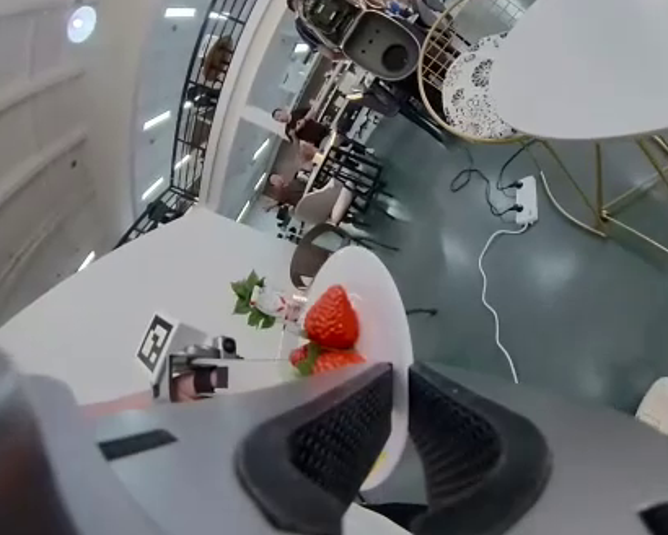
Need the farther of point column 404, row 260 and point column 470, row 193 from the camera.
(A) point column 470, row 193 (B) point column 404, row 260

B

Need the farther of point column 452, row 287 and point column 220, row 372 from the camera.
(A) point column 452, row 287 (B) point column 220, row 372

A

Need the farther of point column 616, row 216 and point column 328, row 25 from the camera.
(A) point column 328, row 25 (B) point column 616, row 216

A

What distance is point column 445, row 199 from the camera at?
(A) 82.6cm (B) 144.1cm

B

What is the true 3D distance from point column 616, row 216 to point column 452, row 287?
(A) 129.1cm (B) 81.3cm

B

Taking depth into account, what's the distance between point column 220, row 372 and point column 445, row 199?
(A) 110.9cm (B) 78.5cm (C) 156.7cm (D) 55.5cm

C

